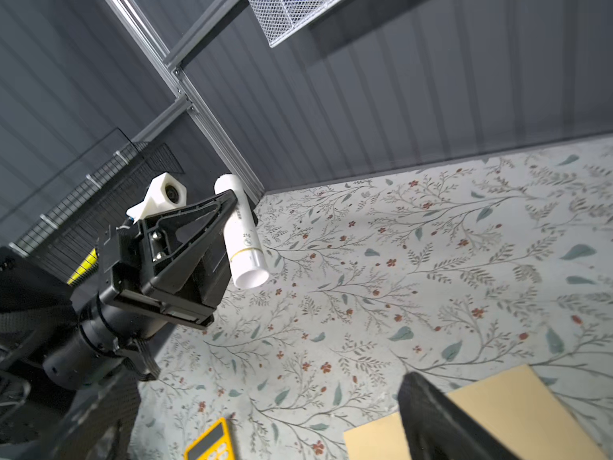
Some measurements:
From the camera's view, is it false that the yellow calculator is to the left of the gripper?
no
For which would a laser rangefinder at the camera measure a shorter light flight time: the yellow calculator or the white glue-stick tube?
the white glue-stick tube
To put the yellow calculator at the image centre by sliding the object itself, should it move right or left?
right
